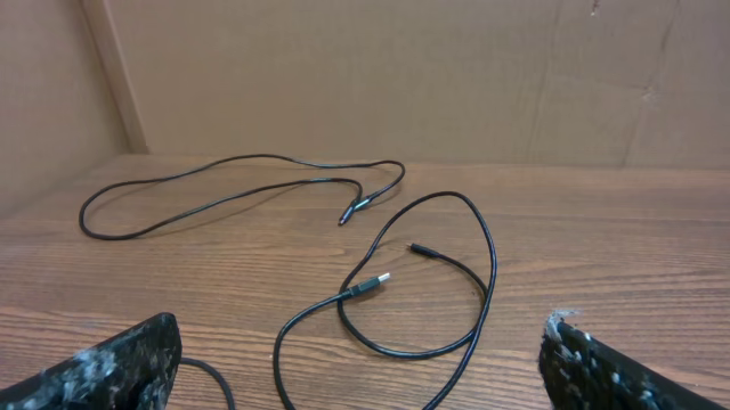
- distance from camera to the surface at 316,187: 54.8 centimeters
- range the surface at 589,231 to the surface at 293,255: 33.9 centimeters
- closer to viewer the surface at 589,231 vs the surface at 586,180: the surface at 589,231
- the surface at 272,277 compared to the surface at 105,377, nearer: the surface at 105,377
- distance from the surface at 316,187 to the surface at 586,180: 39.7 centimeters
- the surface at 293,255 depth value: 40.4 centimeters
